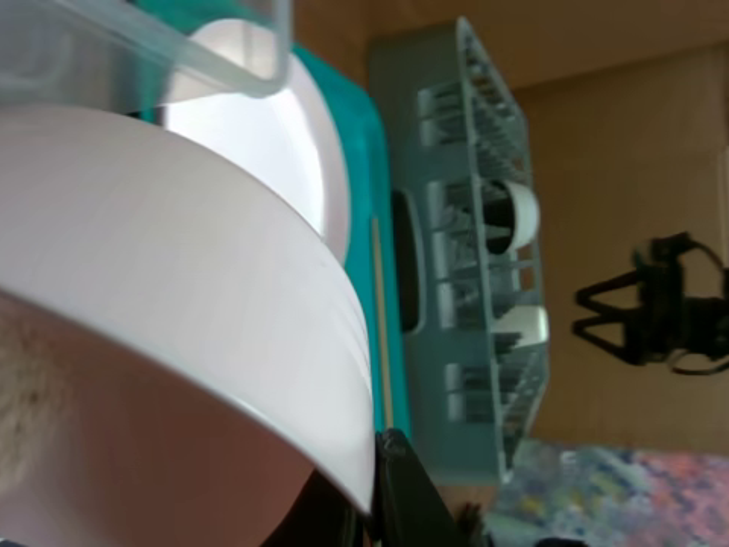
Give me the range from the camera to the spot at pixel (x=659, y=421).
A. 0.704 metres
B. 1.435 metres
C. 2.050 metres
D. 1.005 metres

D. 1.005 metres

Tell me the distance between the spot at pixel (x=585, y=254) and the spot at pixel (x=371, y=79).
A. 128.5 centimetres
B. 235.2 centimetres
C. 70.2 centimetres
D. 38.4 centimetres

C. 70.2 centimetres

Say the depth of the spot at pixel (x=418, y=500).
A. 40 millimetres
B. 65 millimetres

B. 65 millimetres

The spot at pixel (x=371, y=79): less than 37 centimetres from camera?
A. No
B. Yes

A. No

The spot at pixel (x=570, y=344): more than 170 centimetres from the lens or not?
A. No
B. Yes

A. No

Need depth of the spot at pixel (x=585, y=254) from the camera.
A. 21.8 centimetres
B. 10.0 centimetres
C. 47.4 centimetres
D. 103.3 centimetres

D. 103.3 centimetres

